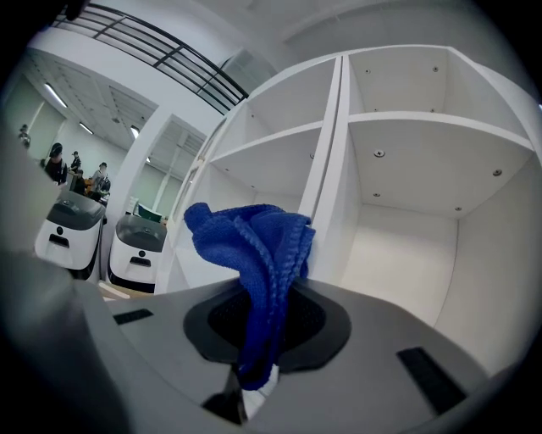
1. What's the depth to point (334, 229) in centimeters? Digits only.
12
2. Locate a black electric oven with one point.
Not visible
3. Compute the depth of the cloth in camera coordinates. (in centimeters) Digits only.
7
